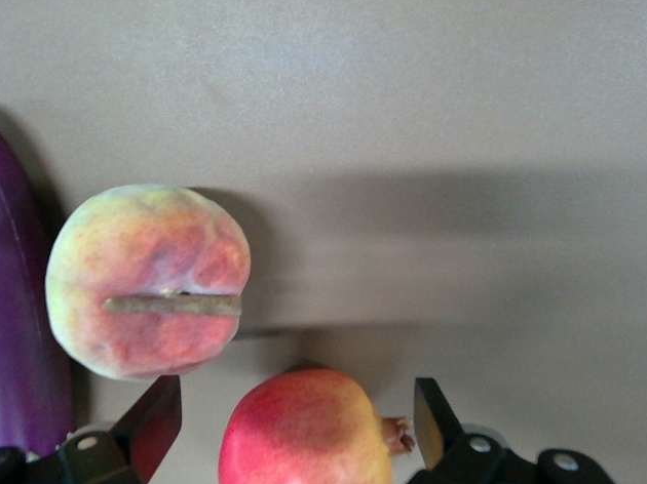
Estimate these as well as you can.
### At what distance from the camera does the peach near (149,283) appear? I need it in meters.
0.14 m

### depth from camera for point (461,82)
I need it in meters.
0.17 m

### More than 0.08 m between the camera and the red pomegranate-like fruit near (306,437)? True or false?
True

### Note to self: check how much farther point (369,276) is from the camera than point (180,292). I need it in meters.
0.05 m

### Distance from camera: which is greater, point (121,46) or point (104,355)?
Point (121,46)

### What's the z-distance of point (54,201) from the camera? I need it in meters.
0.20 m

